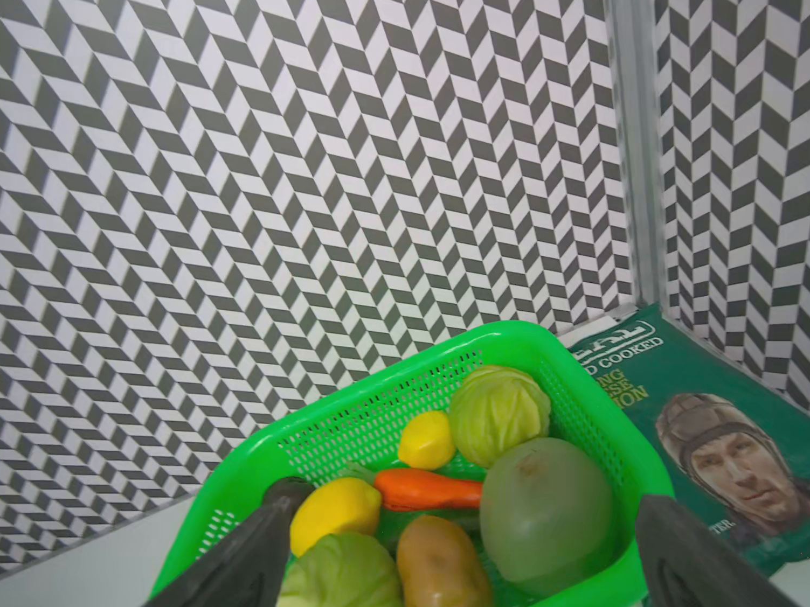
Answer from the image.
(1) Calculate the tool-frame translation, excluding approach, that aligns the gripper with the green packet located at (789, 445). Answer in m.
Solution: To line the gripper up with the green packet located at (789, 445) in its own frame, it should move 0.264 m right and 0.119 m down.
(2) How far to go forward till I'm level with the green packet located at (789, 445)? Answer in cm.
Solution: 13.7 cm in the pointing direction.
